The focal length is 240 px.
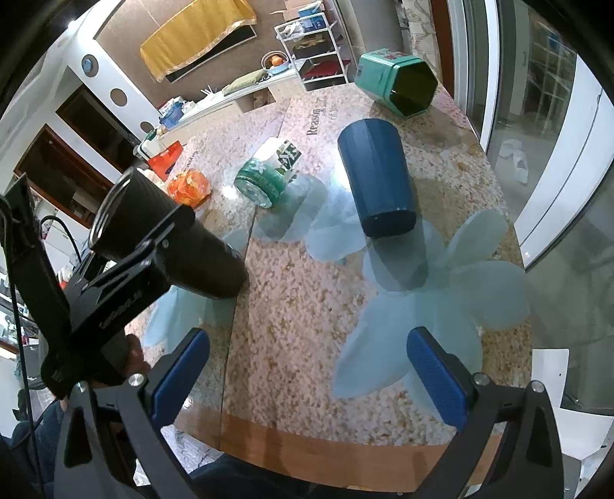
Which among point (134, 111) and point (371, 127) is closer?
point (371, 127)

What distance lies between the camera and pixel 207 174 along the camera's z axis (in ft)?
1.227

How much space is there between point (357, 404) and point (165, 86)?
268.1 cm

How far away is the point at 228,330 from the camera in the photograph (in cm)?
23.4

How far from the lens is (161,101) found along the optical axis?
1.695m

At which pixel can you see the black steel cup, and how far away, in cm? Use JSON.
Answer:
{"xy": [208, 263], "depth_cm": 19.5}

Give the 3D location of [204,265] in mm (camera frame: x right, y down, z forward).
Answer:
(-88, 4, 192)

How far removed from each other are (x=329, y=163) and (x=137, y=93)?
2.878m

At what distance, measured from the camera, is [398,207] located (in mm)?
175

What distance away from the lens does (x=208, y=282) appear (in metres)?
0.204

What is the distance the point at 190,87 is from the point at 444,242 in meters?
2.437

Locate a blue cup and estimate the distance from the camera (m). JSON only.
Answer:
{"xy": [376, 177], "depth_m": 0.185}

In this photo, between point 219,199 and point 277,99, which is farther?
point 277,99

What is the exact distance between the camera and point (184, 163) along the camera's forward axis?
17.12 inches

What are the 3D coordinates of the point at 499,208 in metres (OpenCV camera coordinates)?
(0.204, -0.056, 0.181)

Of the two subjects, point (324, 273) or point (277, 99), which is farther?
point (277, 99)

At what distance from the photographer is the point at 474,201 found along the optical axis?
195 millimetres

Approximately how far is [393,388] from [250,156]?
1.202 ft

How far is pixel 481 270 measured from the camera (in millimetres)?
170
